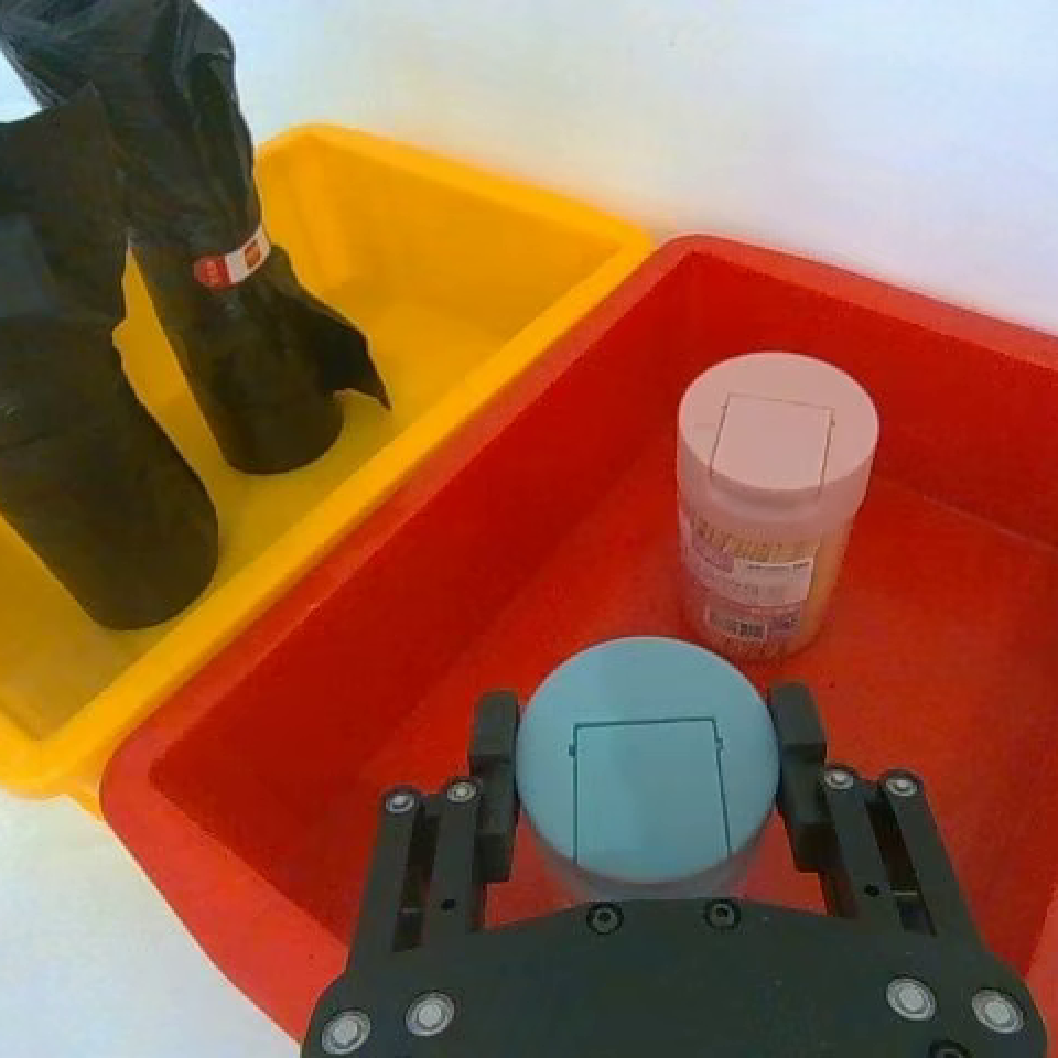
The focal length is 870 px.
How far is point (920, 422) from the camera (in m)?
0.28
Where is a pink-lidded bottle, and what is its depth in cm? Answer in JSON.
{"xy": [772, 499], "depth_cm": 20.4}
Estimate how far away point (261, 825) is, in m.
0.21
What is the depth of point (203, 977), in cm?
22.0
